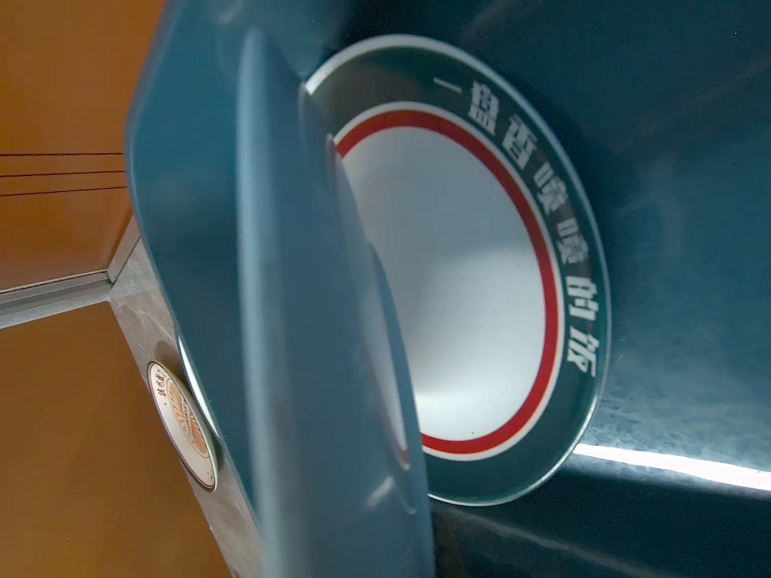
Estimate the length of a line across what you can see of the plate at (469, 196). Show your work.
True span ~ 14.1 cm
Edge pixels: (415, 37), (549, 476)
Span in the image = sqrt((549 - 415)**2 + (476 - 37)**2) = 459 px
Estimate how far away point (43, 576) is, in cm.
54.5
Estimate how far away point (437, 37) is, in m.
0.125
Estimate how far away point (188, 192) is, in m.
0.188
